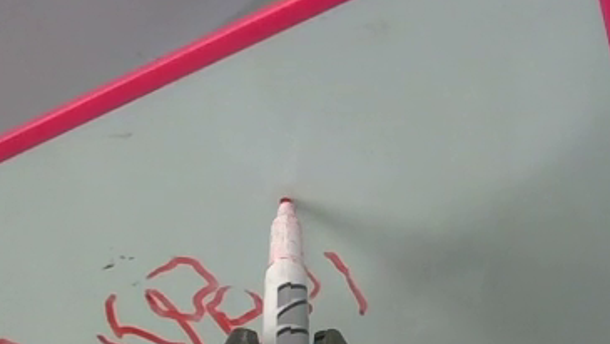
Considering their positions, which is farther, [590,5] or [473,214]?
[473,214]

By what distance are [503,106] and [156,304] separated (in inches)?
4.55

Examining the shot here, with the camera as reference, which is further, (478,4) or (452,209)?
(452,209)

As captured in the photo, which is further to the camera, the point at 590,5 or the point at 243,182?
the point at 243,182

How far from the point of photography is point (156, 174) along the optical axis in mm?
198

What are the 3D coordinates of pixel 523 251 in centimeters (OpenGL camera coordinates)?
(6.1, -2.2, -20.1)

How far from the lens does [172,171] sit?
0.197 m

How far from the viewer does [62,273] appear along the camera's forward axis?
215mm

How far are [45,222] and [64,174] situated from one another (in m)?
0.018

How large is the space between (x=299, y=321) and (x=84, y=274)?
0.101 m

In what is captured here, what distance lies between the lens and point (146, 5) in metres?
0.622

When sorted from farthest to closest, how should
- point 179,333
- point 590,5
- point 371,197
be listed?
point 179,333
point 371,197
point 590,5

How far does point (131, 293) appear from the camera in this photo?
217 millimetres

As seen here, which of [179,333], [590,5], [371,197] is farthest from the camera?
[179,333]

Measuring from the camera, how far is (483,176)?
19.1 cm

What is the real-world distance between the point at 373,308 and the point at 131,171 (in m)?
0.080

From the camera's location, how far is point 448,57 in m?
0.178

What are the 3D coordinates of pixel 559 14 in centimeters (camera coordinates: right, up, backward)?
(5.8, 3.5, -17.1)

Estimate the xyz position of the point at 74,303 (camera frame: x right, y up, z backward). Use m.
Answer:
(-0.071, -0.041, -0.220)

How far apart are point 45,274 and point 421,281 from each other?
112 mm

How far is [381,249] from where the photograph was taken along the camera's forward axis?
0.204 m

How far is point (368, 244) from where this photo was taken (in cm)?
20.3

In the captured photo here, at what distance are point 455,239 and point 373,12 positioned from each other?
66 mm
